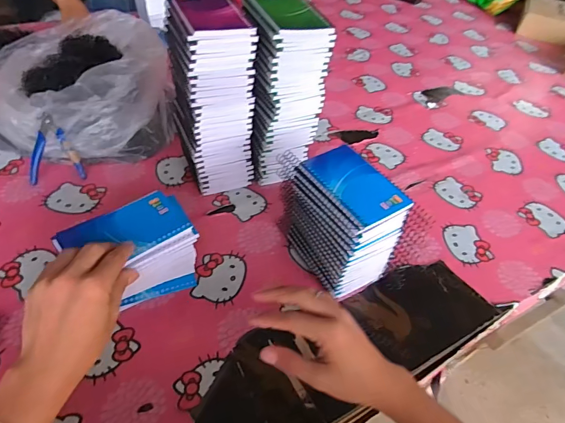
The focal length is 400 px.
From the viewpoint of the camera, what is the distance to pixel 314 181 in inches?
19.75

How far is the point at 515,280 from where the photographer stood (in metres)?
0.62

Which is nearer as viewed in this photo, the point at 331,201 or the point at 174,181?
the point at 331,201

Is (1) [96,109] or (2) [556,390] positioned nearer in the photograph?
(1) [96,109]

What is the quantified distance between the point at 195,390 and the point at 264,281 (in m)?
0.17

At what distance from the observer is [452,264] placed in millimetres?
632

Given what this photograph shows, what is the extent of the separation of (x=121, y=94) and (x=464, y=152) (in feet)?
2.26

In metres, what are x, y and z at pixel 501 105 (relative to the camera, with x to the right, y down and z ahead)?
(0.558, -0.270, 1.007)

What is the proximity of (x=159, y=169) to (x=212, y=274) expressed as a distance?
255 millimetres

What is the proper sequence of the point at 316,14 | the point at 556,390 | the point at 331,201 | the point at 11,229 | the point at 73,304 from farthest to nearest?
the point at 556,390 > the point at 11,229 > the point at 316,14 > the point at 331,201 > the point at 73,304

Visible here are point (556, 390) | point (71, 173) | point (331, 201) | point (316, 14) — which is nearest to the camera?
point (331, 201)

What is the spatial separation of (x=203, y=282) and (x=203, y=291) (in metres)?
0.02

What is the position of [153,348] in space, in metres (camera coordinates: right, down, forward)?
(-0.161, 0.172, 0.499)

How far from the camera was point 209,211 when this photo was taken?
659 millimetres

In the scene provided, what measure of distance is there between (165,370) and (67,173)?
1.349ft

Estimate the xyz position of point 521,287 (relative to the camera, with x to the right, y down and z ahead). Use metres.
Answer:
(0.371, 0.118, 0.618)

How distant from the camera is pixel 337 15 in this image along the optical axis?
52.35 inches

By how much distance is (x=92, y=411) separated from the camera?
1.453 feet

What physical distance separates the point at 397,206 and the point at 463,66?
871 millimetres

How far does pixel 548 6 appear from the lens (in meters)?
1.40

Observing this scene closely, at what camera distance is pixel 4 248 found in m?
0.59

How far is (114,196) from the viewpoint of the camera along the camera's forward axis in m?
0.67

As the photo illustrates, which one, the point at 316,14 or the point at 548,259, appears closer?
the point at 316,14
